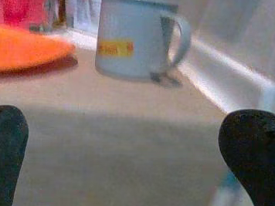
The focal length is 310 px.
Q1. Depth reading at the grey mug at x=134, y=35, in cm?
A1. 30.1 centimetres

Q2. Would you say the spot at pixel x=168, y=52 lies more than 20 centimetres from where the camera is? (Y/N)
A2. Y

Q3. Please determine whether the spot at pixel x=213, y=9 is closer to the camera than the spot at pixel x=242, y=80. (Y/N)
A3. N

